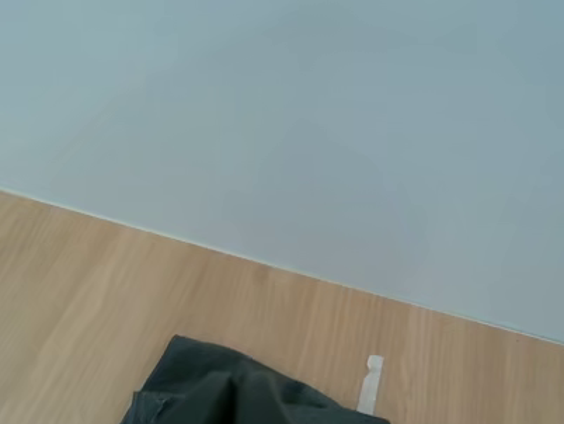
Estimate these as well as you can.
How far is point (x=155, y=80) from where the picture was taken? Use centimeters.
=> 36.7 cm from the camera.
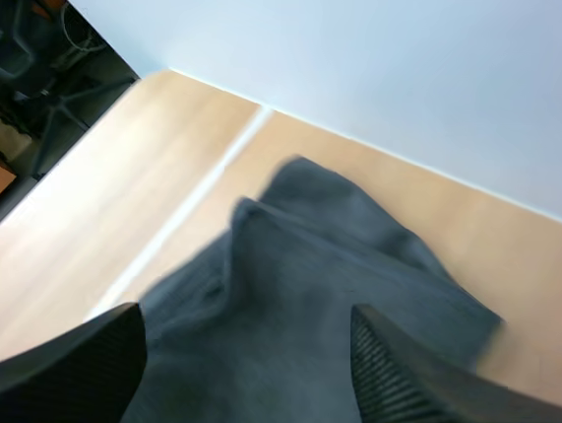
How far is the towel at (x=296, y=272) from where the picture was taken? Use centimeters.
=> 26.5 cm from the camera.
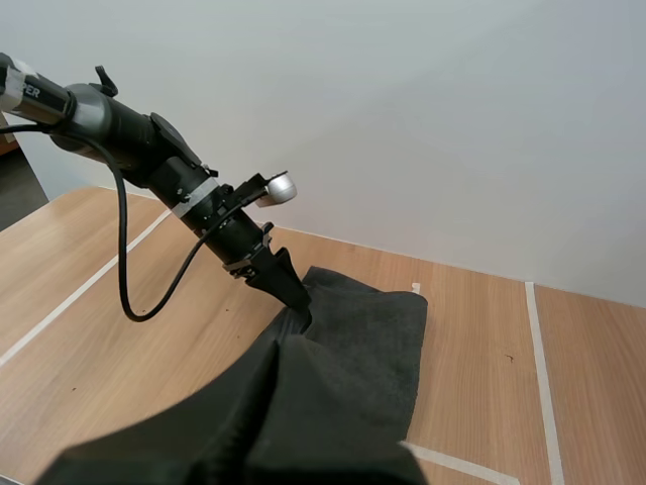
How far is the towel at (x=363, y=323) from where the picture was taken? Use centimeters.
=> 49.2 cm from the camera.
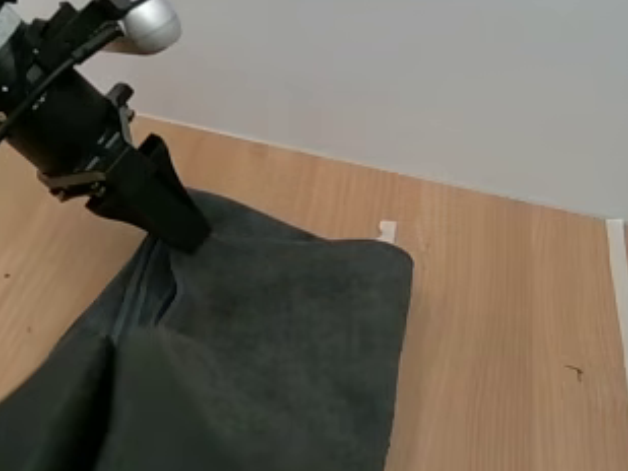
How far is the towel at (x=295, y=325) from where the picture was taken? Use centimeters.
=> 49.1 cm from the camera.
